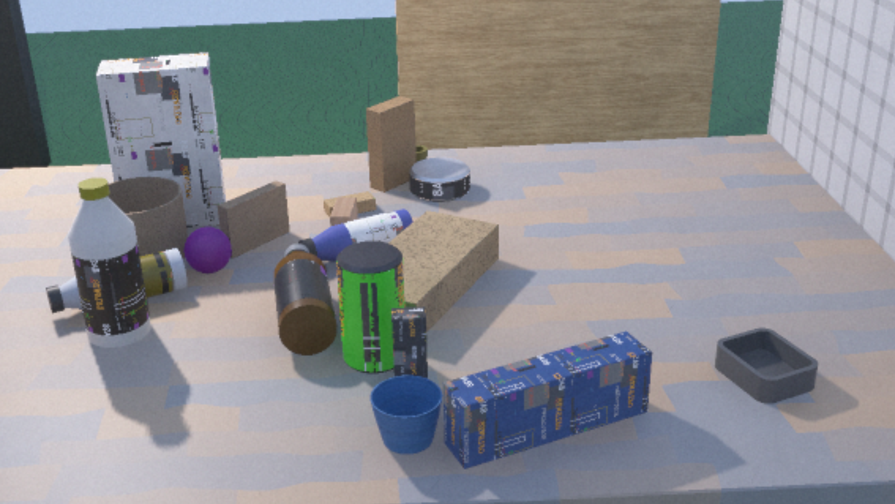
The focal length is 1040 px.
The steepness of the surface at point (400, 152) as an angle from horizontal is 90°.
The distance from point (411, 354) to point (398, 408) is 0.051 m.
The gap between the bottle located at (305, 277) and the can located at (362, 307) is 0.008 m.
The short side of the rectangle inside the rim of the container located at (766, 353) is 0.057 m.
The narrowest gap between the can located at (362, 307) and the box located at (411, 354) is 0.035 m.
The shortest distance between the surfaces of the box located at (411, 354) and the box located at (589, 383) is 0.062 m.
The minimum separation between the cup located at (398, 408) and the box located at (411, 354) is 0.019 m.
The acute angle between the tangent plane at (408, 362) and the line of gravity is 0°.
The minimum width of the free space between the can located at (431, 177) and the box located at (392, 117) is 0.014 m.
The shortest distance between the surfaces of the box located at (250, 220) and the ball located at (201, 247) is 0.009 m.
